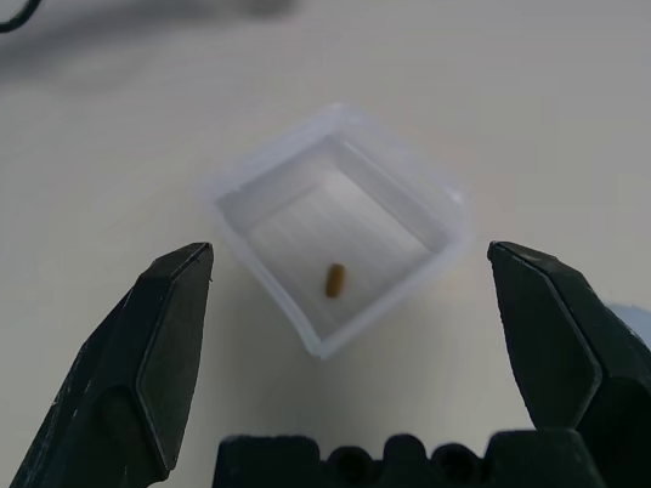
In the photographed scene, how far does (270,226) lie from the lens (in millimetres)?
297

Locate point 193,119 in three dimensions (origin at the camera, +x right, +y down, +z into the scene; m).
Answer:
(-0.102, -0.096, 0.365)

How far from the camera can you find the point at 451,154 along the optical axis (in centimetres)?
32.9

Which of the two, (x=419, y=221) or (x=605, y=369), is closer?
(x=605, y=369)

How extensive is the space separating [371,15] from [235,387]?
35.5 centimetres

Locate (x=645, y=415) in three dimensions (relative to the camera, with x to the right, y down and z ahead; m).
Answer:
(0.049, 0.026, 0.074)

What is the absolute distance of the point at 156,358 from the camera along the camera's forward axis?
8.3cm

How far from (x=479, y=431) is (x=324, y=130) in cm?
20.5

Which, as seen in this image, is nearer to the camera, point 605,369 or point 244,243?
point 605,369

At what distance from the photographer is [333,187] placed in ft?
1.038

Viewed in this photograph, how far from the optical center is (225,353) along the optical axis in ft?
0.829

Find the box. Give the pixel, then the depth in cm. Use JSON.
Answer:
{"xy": [261, 200], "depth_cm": 30.8}

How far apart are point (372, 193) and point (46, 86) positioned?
12.02 inches

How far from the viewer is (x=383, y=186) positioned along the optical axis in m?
0.307

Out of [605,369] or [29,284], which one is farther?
[29,284]

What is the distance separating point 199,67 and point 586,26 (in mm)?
333

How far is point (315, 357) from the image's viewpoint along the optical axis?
25.0cm

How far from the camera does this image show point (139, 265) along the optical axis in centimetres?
28.8
